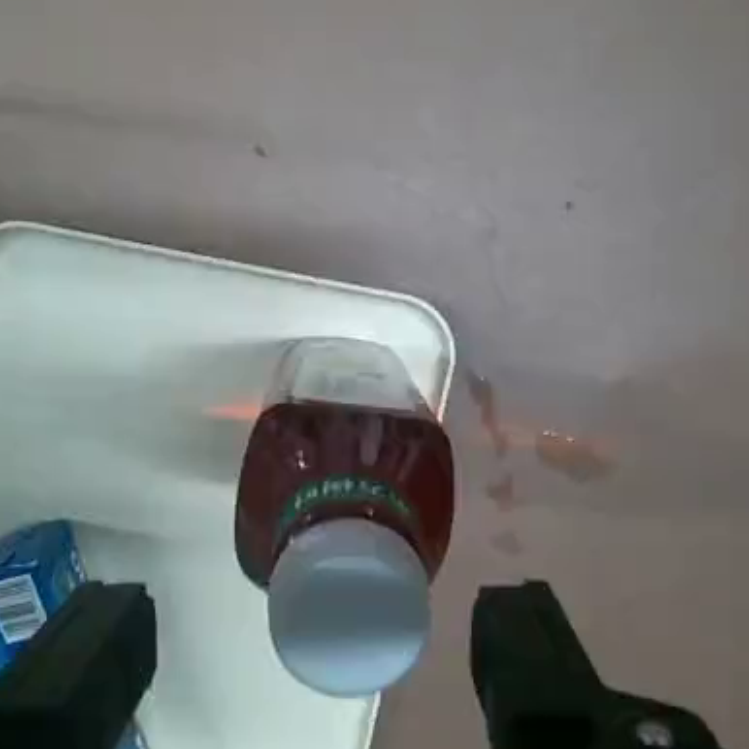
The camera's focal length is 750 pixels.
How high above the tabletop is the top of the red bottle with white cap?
It reaches 25.0 centimeters.
